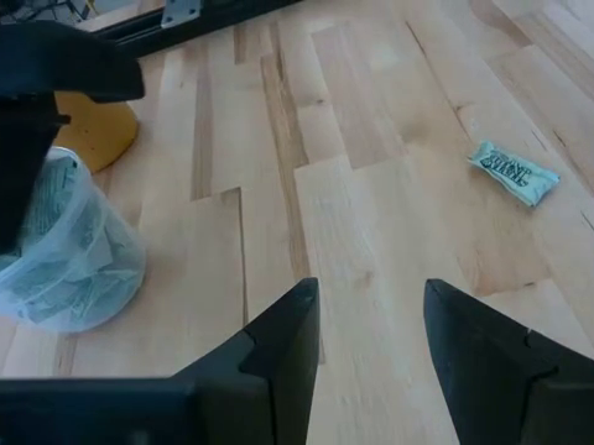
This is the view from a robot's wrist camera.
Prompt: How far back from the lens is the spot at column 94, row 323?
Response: roughly 11in

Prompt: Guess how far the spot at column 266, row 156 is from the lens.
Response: roughly 13in

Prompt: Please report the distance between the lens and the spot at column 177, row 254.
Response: roughly 12in

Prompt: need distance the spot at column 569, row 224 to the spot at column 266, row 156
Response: roughly 9in

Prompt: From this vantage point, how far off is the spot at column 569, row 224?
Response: roughly 9in

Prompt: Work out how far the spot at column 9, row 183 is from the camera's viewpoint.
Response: roughly 9in

